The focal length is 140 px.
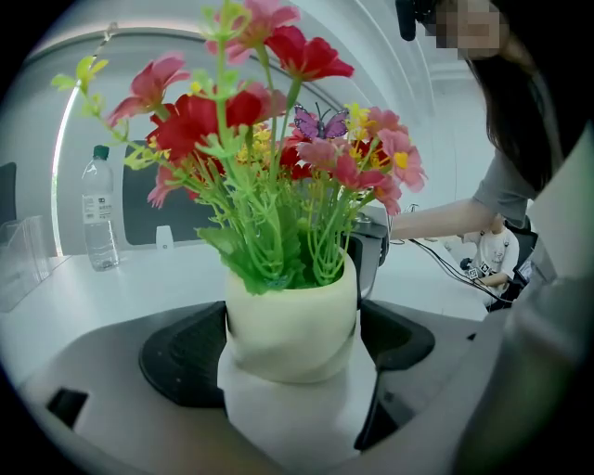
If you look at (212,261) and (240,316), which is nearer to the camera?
(240,316)

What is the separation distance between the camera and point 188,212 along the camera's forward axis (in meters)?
0.278

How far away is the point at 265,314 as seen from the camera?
7.1cm

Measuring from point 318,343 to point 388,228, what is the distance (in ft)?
0.535

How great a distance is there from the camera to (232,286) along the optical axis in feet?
0.270

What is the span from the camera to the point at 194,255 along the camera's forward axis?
25.6 cm

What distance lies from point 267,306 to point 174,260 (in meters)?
0.271

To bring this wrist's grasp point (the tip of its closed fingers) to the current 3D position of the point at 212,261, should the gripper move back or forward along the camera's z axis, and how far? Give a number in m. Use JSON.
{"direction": "forward", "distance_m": 0.140}

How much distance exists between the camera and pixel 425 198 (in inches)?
46.56

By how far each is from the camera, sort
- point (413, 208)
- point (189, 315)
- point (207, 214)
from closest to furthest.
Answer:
point (189, 315), point (207, 214), point (413, 208)

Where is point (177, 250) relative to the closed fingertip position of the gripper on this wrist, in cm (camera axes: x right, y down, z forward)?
(-27.8, -1.9, 15.0)

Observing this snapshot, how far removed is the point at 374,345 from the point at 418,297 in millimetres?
216

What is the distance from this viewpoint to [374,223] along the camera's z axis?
17.2 centimetres

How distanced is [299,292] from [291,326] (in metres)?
0.020

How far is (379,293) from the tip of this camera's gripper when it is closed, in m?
0.182

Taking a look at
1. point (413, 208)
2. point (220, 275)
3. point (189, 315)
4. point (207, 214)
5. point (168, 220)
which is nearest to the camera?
point (189, 315)

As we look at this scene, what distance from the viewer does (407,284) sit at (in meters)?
0.247

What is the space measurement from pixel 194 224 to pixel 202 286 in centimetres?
19.3

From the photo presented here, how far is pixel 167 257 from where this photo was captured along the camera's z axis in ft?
0.734

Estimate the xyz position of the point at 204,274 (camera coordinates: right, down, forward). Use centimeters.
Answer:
(-15.2, 6.3, 20.2)

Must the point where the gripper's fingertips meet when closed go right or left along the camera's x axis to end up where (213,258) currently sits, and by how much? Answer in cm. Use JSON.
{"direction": "left", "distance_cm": 18.0}

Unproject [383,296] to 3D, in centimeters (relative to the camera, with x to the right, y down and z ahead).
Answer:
(15.0, 10.5, 20.9)

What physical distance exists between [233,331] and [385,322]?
0.100m

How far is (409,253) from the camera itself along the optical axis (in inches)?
17.28

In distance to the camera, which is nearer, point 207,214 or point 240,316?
point 240,316

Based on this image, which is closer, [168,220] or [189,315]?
[189,315]

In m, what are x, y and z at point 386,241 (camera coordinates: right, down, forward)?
(0.117, 0.008, 0.166)
